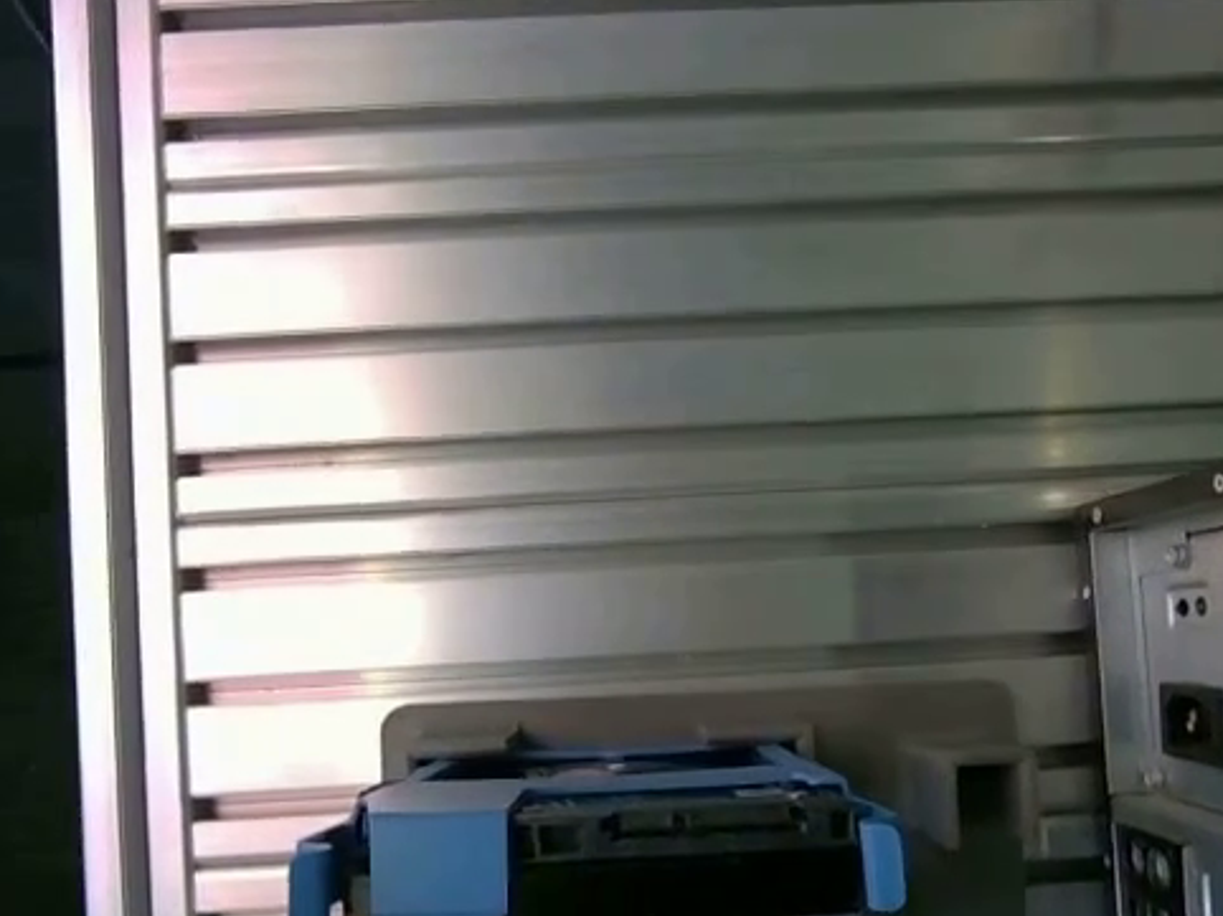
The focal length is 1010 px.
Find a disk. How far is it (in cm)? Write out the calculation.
Position in the image: (595, 851)
Endpoints: (293, 853), (899, 833)
Size in pixels = sqrt((899 - 293)^2 + (853 - 833)^2) = 606 px
Actual size: about 11.2 cm
Depth = focal length * actual size / size in pixels = 1010 * 11.2 / 606 = 18.7 cm
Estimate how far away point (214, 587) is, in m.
0.349
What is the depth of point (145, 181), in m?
0.350
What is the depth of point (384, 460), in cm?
35.0
